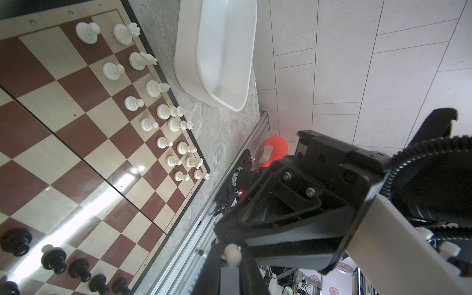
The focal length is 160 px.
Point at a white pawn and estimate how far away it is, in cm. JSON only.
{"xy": [87, 31], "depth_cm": 15.5}
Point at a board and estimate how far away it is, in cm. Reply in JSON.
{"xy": [92, 193], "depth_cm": 18.1}
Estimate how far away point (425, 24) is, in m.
0.369
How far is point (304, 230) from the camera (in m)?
0.098
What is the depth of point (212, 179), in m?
0.397
